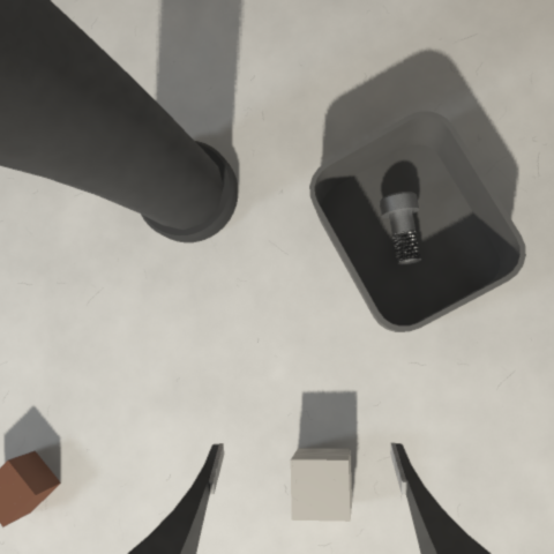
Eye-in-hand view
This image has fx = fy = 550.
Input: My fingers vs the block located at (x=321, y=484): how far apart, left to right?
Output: 13 mm to the right
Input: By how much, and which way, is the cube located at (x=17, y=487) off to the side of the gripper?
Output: 236 mm to the left
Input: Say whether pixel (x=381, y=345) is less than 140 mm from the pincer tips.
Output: no
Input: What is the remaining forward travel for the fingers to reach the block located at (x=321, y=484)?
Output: approx. 211 mm
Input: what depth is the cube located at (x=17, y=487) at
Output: approx. 451 mm
